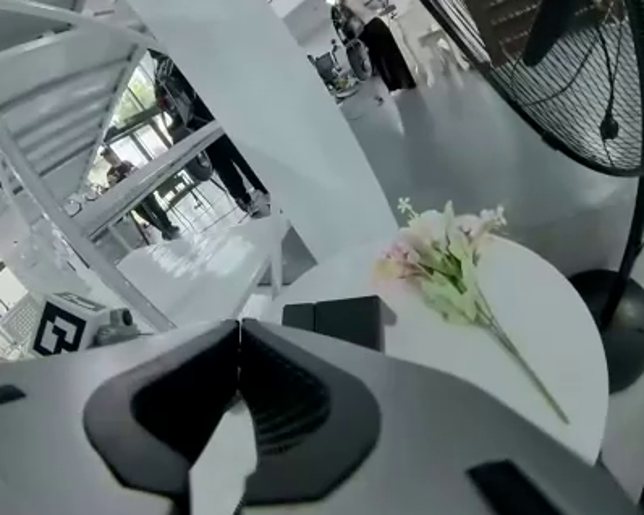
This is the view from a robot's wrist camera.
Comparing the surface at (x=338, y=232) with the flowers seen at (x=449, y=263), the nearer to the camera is the flowers seen at (x=449, y=263).
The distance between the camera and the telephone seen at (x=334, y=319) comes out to 27.5 cm.
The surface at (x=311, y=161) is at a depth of 57.3 cm.
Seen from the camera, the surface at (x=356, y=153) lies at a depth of 66.0 cm.
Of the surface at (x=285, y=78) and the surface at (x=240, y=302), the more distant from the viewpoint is the surface at (x=240, y=302).
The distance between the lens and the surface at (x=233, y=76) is 43.0 cm.
